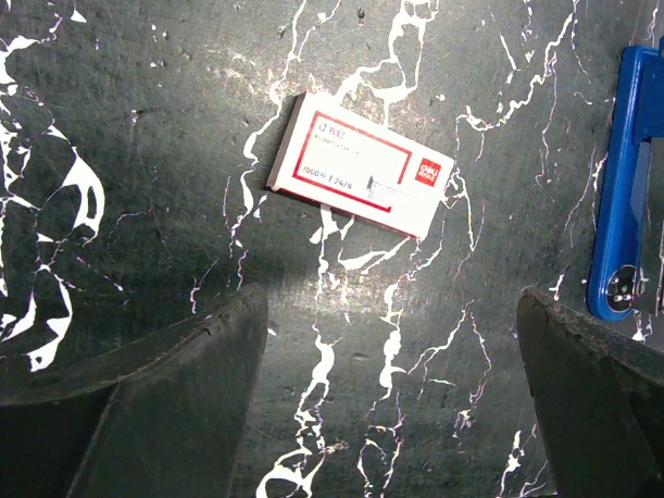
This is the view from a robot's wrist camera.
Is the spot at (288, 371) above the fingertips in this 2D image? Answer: no
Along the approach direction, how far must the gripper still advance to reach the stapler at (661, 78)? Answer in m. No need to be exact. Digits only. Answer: 0.13
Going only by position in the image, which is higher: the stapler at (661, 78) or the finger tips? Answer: the stapler at (661, 78)
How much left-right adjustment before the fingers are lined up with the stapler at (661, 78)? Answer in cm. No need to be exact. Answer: right by 14
